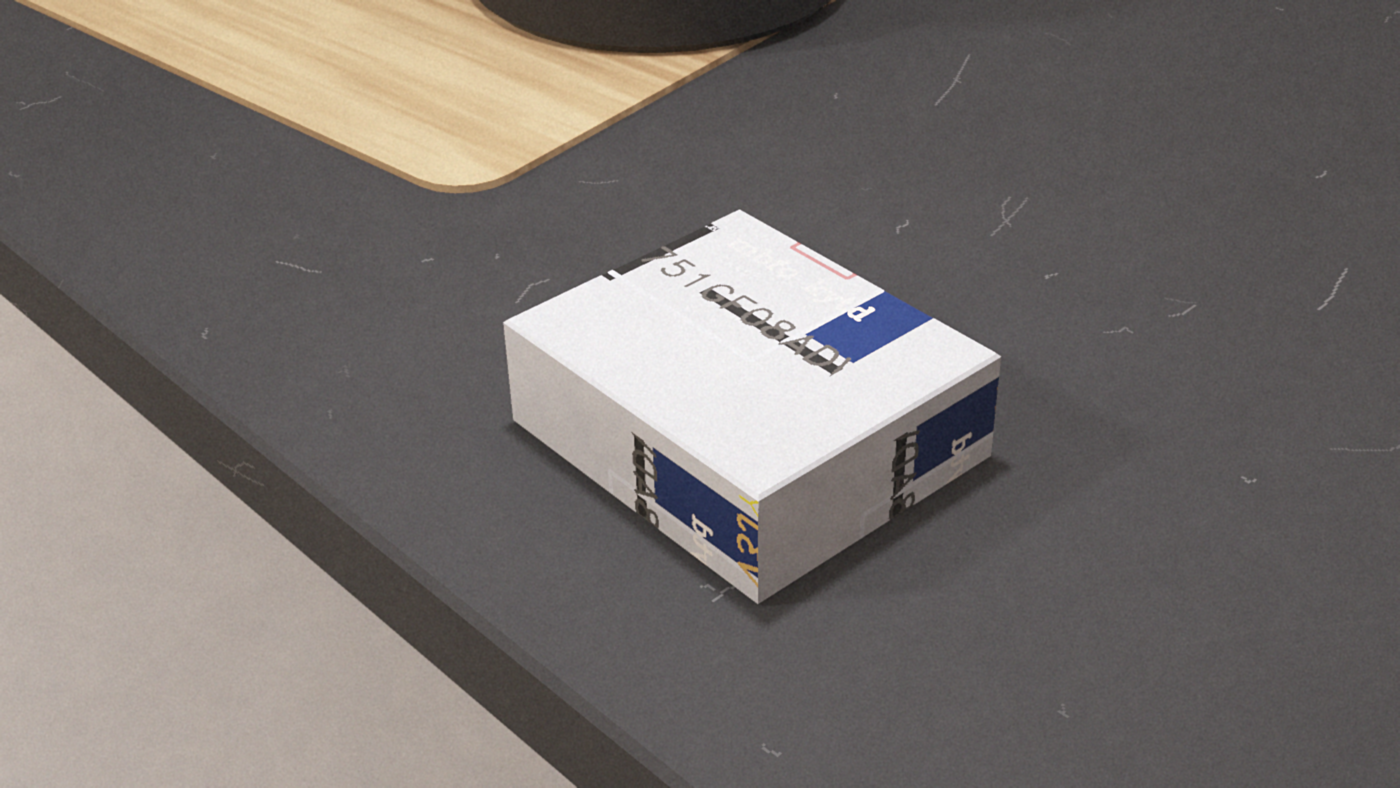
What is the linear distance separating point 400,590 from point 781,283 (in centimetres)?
10.8

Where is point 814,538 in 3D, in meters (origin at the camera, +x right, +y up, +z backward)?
(0.023, -0.029, -0.358)

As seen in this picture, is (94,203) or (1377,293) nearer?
(1377,293)

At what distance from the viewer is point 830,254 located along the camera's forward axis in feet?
1.513

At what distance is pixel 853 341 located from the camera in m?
0.380

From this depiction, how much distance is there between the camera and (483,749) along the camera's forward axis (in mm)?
1159

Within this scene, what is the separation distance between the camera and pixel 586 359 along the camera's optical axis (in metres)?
0.376

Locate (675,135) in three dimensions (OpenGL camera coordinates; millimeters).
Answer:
(-7, 75, -514)

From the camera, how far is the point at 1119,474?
15.24 inches

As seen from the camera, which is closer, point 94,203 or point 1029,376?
point 1029,376

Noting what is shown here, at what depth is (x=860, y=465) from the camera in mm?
358

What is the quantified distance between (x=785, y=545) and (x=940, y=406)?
46 millimetres

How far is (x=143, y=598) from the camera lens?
128.0 centimetres

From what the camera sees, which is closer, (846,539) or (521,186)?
(846,539)

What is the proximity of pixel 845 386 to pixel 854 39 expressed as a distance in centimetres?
22.7

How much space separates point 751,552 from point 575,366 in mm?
58

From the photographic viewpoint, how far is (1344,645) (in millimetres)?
344

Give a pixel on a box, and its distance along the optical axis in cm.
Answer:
[752, 398], 36.4 cm
